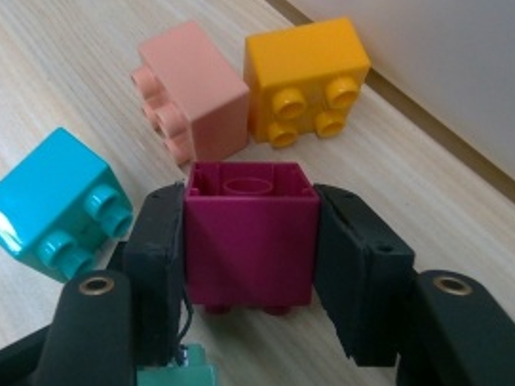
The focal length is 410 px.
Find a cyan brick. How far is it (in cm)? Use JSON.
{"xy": [50, 198], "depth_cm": 10.2}
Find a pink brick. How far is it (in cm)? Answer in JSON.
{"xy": [190, 90], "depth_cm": 11.2}
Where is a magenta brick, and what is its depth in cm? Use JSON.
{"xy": [247, 234], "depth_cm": 9.1}
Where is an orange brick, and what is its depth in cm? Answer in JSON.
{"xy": [305, 77], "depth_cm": 11.3}
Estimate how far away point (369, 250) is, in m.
0.071
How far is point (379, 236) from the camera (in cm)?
7.5
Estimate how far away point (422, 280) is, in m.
0.069
